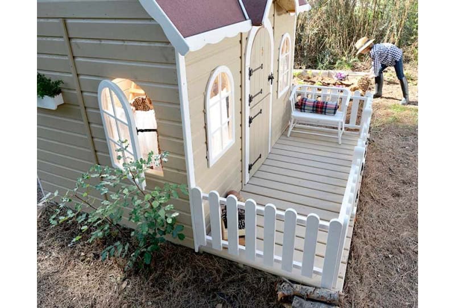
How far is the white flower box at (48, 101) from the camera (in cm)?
329.9
